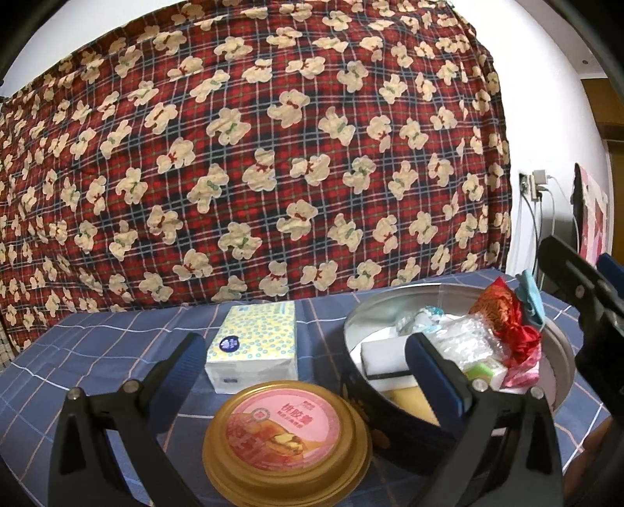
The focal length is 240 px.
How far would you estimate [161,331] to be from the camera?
0.346 meters

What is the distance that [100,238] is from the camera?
351mm

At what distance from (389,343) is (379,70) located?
523 mm

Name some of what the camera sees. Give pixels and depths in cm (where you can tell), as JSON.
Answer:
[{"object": "tissue pack", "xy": [254, 347], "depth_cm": 22.4}, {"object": "round tin", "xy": [562, 351]}, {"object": "gold-rimmed lid", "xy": [287, 441], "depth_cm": 11.9}, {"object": "worktop", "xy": [98, 343]}]

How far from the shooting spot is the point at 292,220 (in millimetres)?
426

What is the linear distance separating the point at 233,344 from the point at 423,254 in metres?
0.453

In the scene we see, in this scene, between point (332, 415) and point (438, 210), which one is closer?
point (332, 415)

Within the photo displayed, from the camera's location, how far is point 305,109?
1.187ft

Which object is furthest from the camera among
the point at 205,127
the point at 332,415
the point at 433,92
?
the point at 433,92

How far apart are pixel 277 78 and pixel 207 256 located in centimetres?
35.8

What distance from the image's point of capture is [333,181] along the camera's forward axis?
1.374ft

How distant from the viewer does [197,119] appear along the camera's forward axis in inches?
13.00

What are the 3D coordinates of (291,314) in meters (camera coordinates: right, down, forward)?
(-0.017, 0.060, 0.295)

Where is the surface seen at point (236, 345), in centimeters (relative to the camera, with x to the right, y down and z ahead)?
(-7.0, 8.1, 22.8)

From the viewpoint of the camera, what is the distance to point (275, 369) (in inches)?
8.42

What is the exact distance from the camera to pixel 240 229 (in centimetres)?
41.1

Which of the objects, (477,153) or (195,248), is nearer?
(195,248)

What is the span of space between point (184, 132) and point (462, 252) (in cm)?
66.9
